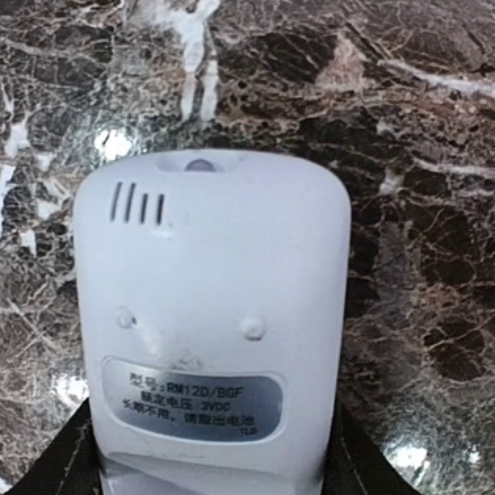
the white remote at (212, 252) depth estimate:
6.4 cm.
pre-approach end effector alignment for the white remote at (212, 252):
Right 0.0 cm, then up 5.1 cm.
